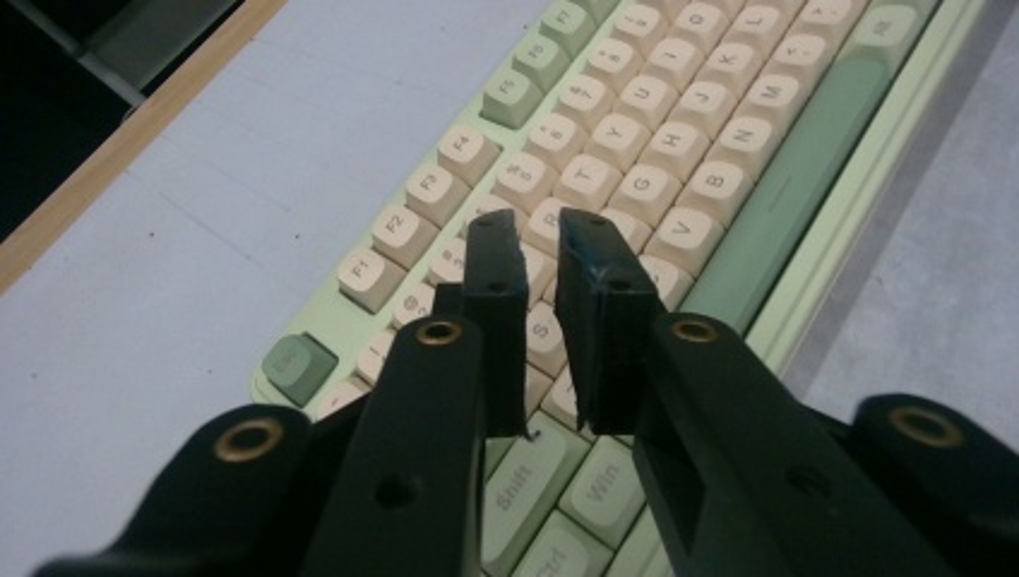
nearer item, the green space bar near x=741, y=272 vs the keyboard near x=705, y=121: The green space bar
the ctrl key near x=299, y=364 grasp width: 1.9 cm
